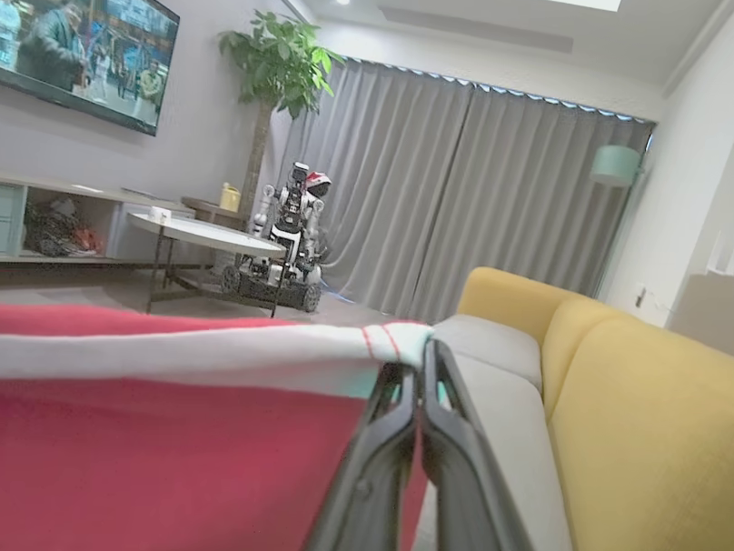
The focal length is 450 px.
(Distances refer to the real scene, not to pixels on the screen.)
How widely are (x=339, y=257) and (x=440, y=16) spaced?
2049mm

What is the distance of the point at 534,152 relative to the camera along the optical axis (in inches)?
134.22

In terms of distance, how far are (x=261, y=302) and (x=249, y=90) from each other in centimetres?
156.7

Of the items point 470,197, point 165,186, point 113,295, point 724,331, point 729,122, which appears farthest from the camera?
point 470,197

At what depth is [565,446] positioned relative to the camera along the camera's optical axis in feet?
3.653

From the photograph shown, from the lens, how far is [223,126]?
331.1 centimetres

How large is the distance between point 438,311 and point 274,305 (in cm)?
139.0

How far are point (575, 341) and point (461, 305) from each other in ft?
3.980

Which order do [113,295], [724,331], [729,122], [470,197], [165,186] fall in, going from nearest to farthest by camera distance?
[724,331] → [729,122] → [113,295] → [165,186] → [470,197]

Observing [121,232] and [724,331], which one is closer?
[724,331]

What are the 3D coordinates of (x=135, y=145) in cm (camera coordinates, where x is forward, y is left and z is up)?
(277.4, 134.1, 75.6)

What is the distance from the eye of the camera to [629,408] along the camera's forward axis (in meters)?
0.749

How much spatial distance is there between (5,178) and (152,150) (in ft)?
3.341

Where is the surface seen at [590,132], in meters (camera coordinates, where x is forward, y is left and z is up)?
(3.257, -1.684, 1.080)

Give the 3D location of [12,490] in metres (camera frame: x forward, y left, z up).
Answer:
(0.151, 0.113, -0.069)

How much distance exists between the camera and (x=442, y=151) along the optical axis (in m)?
3.673

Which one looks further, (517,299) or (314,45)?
(314,45)

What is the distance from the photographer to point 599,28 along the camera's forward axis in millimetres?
2754

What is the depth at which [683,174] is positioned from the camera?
1932 millimetres

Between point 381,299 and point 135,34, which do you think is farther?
point 381,299

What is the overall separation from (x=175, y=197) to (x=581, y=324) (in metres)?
2.631

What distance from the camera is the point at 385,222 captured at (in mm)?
3849

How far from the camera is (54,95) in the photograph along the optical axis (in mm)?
2241
